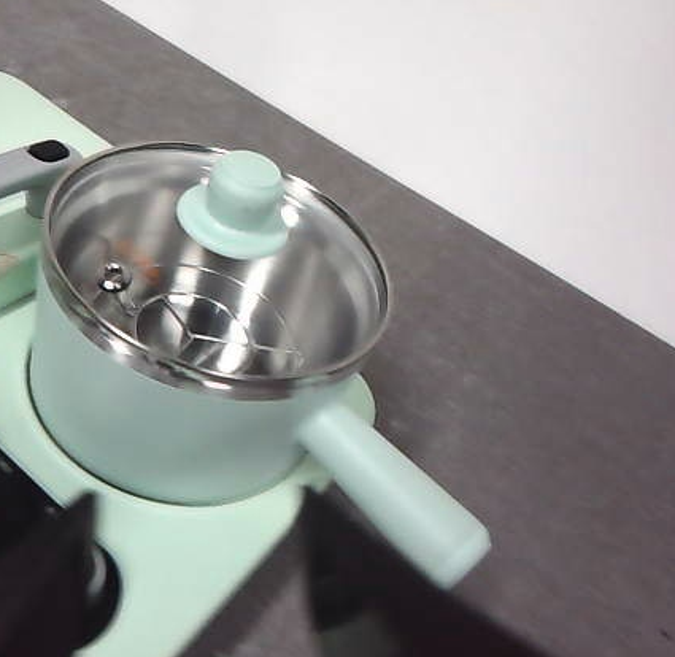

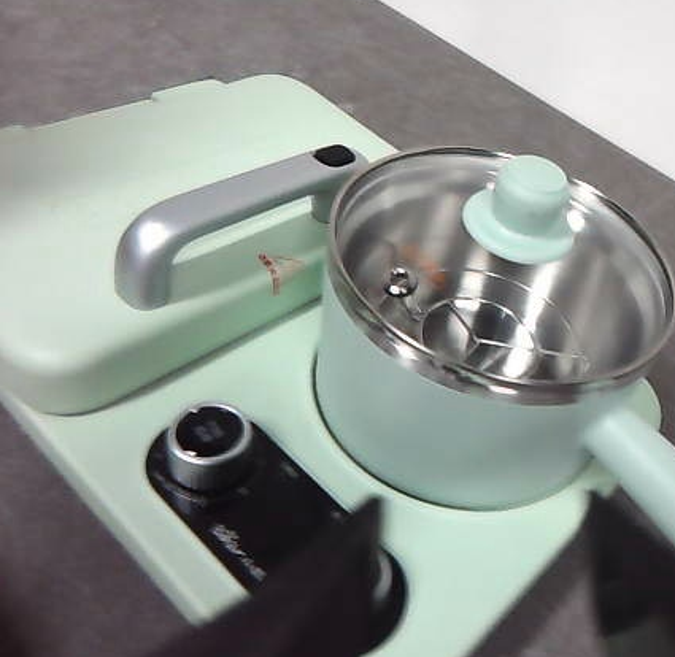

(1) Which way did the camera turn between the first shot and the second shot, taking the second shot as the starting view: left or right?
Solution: right
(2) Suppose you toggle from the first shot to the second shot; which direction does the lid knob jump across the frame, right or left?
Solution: right
